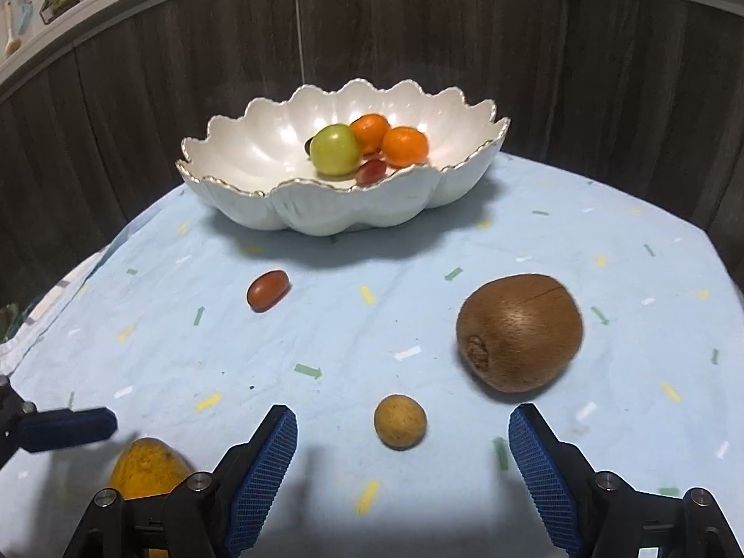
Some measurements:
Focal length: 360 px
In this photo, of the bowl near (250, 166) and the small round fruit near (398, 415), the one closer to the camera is the small round fruit.
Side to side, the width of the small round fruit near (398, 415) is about 2.3 centimetres.
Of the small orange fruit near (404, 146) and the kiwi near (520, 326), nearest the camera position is the kiwi.
